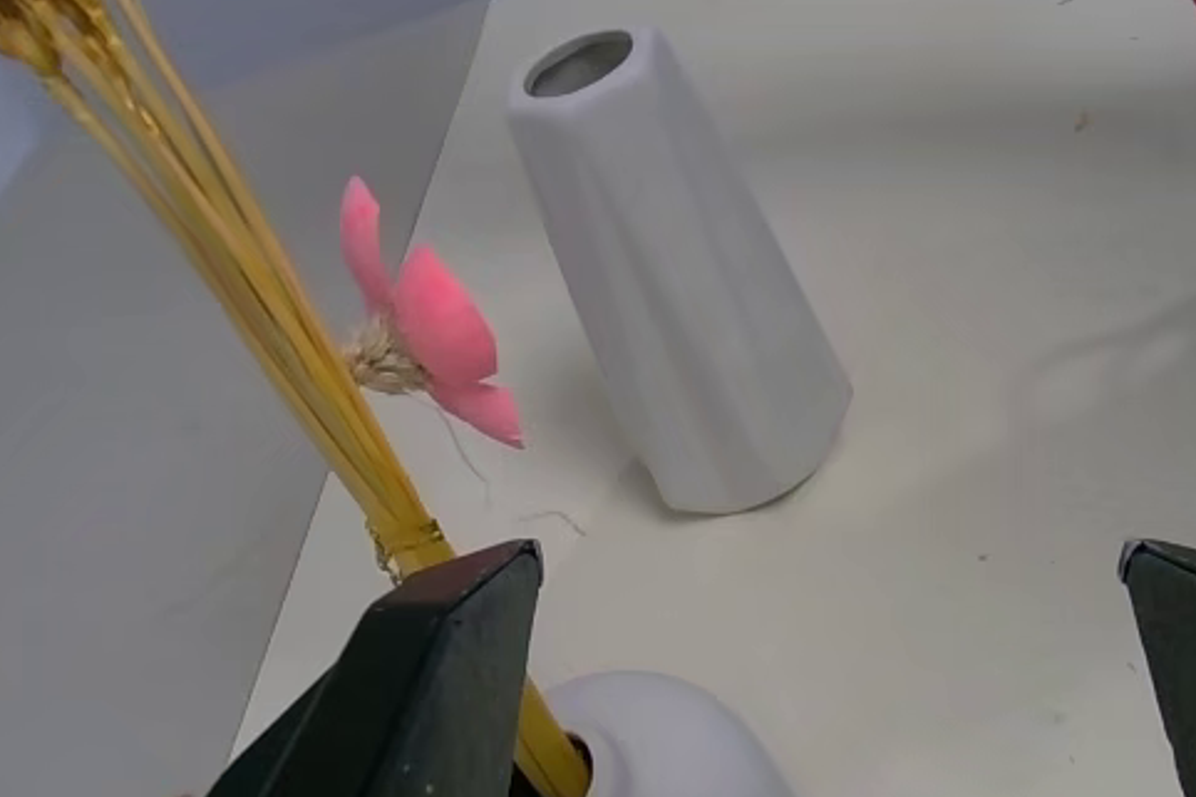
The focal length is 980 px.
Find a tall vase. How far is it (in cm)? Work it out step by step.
Location: (728, 391)
Endpoints: (555, 51), (781, 494)
Size in the image = √((781 - 555)² + (494 - 51)²) = 497 px
Physical size ≈ 14.4 cm
Depth = focal length × physical size / size in the image = 980 × 14.4 / 497 = 28.4 cm
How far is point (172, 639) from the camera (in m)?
0.359
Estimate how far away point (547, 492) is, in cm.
34.9
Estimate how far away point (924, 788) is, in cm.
24.6
